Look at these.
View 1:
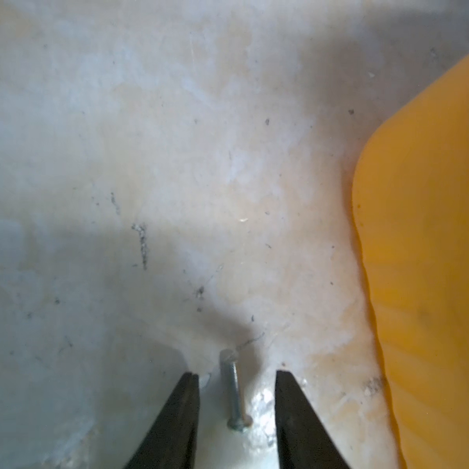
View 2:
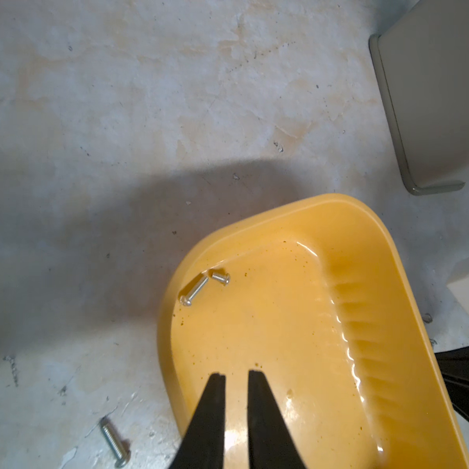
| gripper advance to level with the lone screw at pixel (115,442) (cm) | 2.1 |
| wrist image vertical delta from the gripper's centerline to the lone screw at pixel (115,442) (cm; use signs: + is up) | -7.9 |
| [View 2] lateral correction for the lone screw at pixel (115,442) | left |
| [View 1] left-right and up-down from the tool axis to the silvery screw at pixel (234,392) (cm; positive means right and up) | (-0.4, -0.8) |
